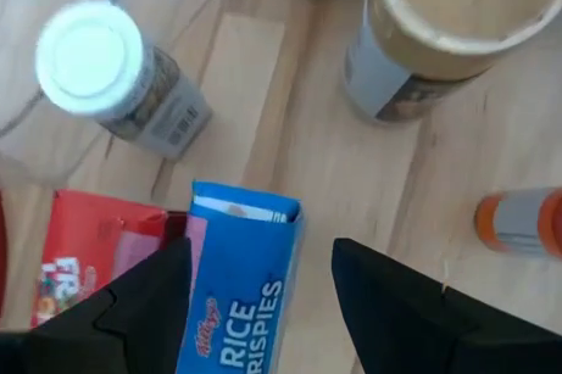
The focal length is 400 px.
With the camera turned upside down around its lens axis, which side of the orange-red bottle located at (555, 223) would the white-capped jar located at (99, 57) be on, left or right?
Right.

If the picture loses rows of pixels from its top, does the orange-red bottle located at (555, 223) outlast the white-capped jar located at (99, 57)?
Yes.

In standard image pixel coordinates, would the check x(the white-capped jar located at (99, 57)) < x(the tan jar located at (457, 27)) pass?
Yes.

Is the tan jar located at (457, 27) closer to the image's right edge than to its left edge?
Yes.

